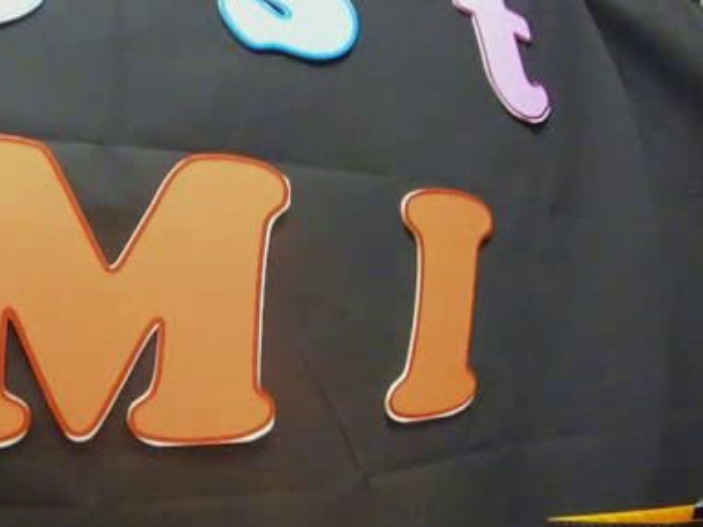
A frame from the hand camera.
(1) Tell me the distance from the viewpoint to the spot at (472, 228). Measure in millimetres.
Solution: around 664 millimetres
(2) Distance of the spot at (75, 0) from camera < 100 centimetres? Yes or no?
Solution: yes
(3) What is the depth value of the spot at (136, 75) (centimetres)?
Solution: around 48.1 centimetres
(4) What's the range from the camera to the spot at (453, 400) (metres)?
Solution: around 0.644 metres
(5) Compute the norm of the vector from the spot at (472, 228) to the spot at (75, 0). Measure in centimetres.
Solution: around 48.9 centimetres
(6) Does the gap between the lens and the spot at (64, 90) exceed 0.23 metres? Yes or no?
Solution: yes
